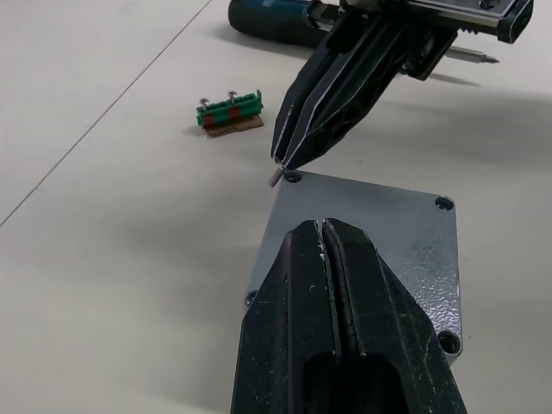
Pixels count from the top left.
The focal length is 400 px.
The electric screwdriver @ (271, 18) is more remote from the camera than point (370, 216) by 18.5 centimetres.
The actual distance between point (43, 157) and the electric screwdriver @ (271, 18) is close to 21.6 centimetres.
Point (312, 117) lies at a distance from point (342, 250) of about 9.5 centimetres.
